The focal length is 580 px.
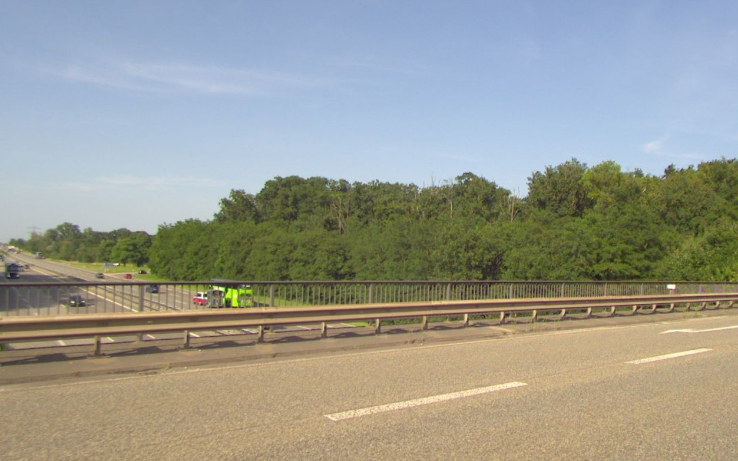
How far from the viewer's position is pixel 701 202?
65797 mm

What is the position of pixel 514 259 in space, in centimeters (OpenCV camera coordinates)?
(1492, 287, 5880)

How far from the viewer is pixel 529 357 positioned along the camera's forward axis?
31.5 feet

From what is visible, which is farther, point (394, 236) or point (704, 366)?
point (394, 236)

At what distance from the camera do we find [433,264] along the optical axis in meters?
73.0

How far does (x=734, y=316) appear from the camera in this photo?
18900 millimetres

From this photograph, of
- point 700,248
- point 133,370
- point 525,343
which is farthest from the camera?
point 700,248

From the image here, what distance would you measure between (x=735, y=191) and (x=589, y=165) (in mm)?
17639

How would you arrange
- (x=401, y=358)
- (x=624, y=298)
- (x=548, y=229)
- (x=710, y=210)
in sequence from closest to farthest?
(x=401, y=358), (x=624, y=298), (x=548, y=229), (x=710, y=210)

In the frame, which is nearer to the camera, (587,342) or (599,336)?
(587,342)

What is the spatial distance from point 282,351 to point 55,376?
331cm

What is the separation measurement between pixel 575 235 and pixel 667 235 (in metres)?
13.0

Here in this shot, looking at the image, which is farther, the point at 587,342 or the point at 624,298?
the point at 624,298

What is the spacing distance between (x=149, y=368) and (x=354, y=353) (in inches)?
127

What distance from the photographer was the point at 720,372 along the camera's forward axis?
811 cm

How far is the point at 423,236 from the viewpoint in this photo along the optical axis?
235 ft

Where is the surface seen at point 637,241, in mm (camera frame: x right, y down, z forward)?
(26128, 1048, 55404)

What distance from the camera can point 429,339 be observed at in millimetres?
11732

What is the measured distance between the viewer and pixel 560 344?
11213mm

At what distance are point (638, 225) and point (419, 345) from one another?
171 feet

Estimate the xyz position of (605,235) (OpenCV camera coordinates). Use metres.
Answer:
(23.87, 0.48, 57.64)

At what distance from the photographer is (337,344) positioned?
34.3 ft

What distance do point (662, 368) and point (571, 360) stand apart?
1370 mm
